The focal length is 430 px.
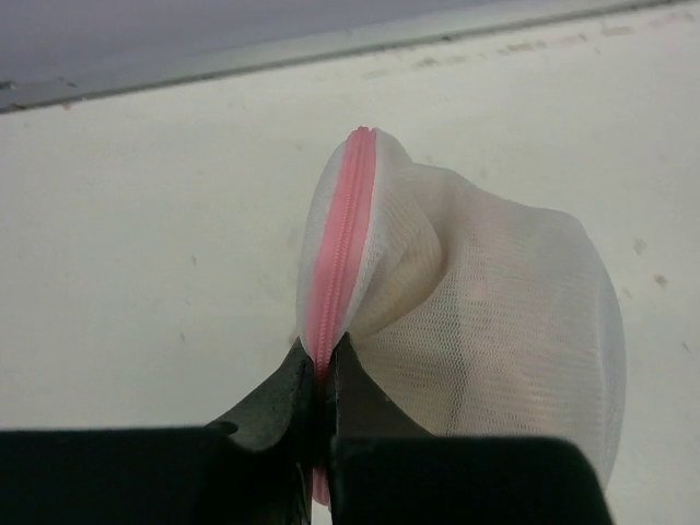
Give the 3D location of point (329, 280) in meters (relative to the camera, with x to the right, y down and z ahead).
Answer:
(-0.005, 0.003, 0.081)

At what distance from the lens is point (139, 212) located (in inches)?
14.29

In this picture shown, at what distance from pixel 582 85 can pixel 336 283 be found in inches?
12.96

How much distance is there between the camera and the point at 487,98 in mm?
331

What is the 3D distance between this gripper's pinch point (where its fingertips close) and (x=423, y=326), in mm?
32

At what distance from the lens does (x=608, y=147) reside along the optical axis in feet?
1.03

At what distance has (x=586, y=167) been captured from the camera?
0.31 metres

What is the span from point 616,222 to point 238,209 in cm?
28.8

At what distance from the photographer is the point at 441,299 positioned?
154 millimetres

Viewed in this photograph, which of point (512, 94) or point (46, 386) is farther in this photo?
point (46, 386)

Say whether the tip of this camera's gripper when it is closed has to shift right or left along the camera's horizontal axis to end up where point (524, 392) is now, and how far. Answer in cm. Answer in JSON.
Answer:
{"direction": "right", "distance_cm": 6.8}

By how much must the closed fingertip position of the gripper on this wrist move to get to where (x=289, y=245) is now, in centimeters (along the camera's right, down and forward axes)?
(-4.6, -4.1, 19.2)

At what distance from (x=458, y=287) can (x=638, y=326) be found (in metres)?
0.21

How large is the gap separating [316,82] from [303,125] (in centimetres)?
3.8

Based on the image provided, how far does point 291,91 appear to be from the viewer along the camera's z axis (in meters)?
0.36

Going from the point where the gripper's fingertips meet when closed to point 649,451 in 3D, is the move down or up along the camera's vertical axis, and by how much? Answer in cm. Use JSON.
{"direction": "down", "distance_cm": 10.1}

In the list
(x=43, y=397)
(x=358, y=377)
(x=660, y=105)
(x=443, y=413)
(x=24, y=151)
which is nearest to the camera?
(x=358, y=377)

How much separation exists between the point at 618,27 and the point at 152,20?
0.37 metres

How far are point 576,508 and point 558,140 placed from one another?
1.110 feet

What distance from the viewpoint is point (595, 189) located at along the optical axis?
1.020ft

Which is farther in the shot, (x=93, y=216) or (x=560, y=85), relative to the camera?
(x=93, y=216)

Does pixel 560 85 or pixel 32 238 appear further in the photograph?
pixel 32 238

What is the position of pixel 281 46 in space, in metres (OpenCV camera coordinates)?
(-0.067, -0.194, 0.374)

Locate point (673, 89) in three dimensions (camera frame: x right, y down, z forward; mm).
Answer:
(233, -131, 311)

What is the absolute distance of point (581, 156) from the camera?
0.32 metres

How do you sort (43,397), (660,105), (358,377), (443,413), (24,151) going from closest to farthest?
(358,377) < (443,413) < (660,105) < (43,397) < (24,151)

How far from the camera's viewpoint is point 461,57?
1.109 ft
